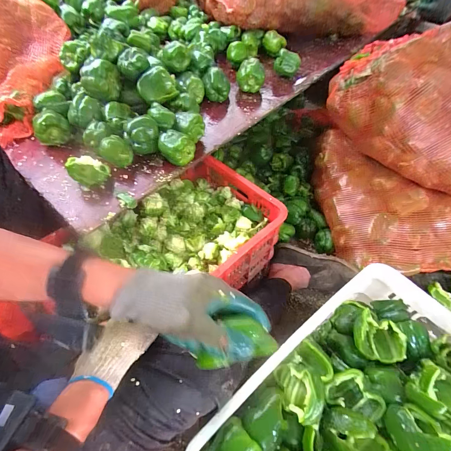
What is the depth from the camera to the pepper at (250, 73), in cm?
85.6
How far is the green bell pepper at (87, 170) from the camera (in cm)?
59.5
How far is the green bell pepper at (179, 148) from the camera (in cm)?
64.6
